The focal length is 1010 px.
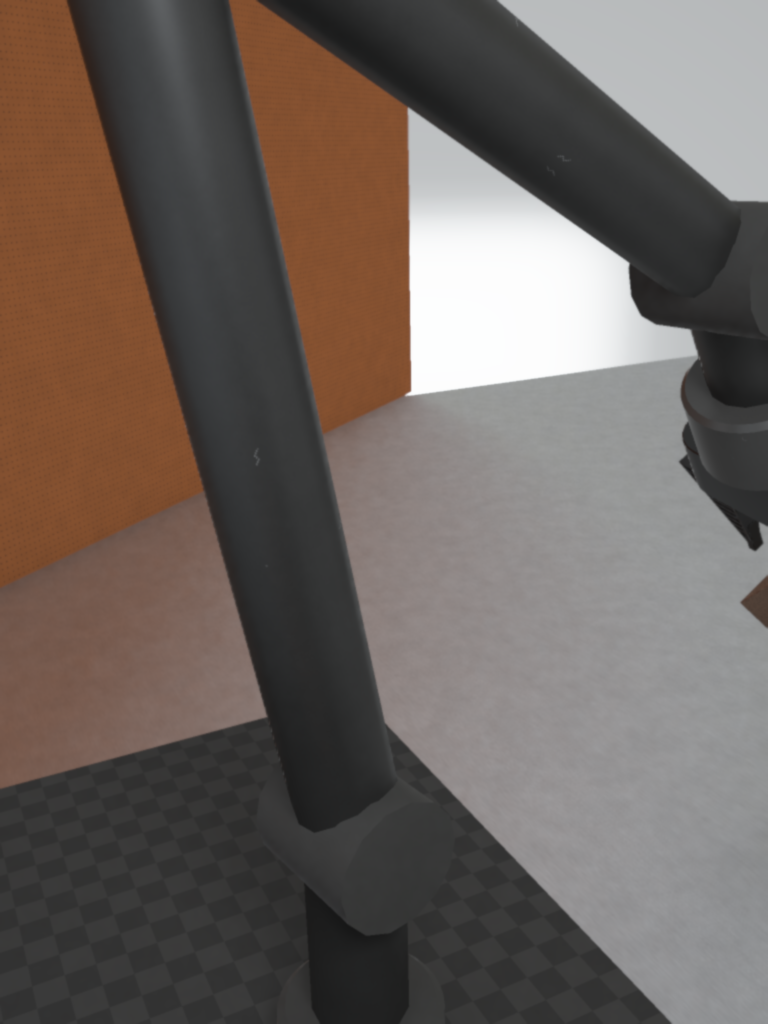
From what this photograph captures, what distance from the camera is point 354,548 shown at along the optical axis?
3166 mm

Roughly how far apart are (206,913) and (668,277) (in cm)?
42.0

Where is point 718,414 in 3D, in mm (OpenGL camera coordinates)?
(167, 49, -504)

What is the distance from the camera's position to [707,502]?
11.467 feet

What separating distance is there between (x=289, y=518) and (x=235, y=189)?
0.356 ft

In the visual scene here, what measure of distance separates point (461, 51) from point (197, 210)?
0.350ft

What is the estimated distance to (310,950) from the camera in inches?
17.60

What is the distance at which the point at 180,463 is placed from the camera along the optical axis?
360.0 centimetres

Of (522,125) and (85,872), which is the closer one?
(522,125)

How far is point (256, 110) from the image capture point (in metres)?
3.714

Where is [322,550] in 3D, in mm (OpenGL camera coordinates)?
(-22, -14, -356)

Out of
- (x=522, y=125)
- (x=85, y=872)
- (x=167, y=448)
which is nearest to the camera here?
(x=522, y=125)

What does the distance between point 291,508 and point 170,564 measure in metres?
2.808

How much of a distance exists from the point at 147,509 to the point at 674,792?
2134mm

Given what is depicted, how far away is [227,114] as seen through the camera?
0.964 feet

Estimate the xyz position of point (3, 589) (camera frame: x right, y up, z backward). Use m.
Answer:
(-1.105, -0.225, -2.927)

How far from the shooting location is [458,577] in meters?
2.932

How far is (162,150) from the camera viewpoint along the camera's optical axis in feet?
0.952

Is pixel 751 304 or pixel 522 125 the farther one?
pixel 751 304

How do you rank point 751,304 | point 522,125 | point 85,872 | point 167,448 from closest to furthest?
point 522,125 < point 751,304 < point 85,872 < point 167,448

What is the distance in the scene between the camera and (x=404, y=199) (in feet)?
15.891

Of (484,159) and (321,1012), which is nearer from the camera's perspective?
(484,159)

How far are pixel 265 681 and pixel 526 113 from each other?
22.6 centimetres
